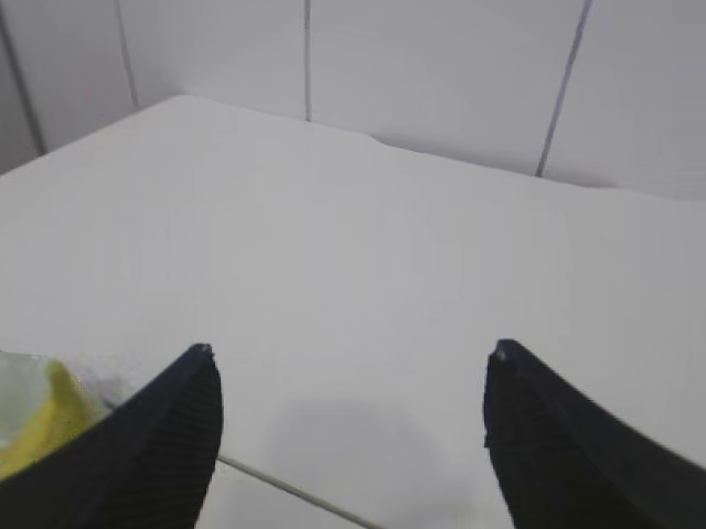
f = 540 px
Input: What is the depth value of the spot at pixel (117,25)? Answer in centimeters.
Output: 105.4 centimeters
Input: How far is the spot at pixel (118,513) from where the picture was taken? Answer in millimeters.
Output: 68 millimeters
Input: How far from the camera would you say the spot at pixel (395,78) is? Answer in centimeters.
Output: 84.7 centimeters
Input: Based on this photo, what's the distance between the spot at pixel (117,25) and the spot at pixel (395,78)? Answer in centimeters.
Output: 58.5 centimeters
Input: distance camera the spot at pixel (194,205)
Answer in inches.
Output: 29.0 inches
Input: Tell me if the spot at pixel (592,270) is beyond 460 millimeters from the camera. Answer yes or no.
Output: yes
